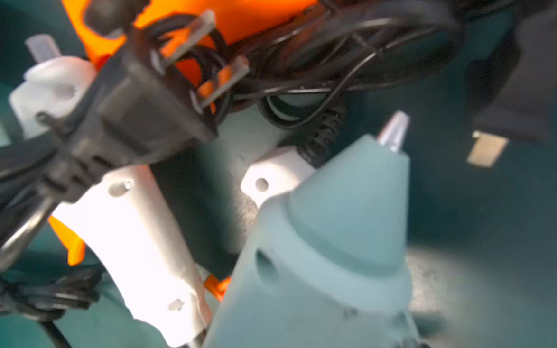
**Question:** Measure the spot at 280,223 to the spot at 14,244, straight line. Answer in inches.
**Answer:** approx. 3 inches

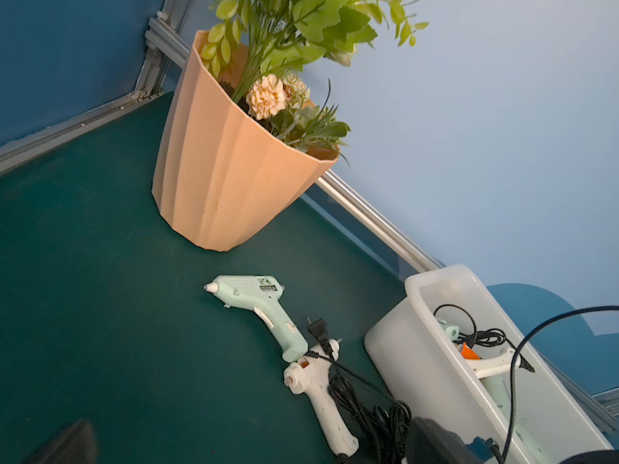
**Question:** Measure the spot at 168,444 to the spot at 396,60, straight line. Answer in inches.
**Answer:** approx. 22 inches

